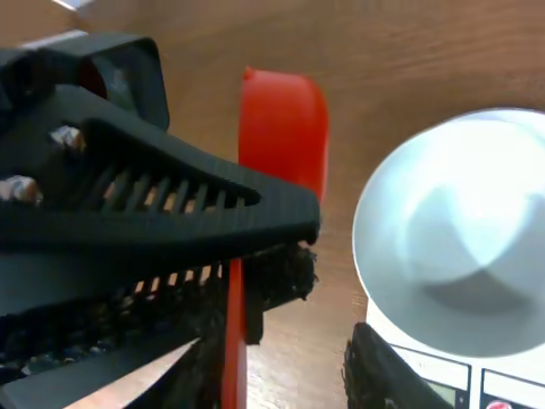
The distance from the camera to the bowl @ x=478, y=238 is 212 mm.
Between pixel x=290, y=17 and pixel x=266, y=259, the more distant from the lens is pixel x=290, y=17.
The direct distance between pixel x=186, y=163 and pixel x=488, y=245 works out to 190 mm.
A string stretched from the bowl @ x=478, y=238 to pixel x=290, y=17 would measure 308 mm.
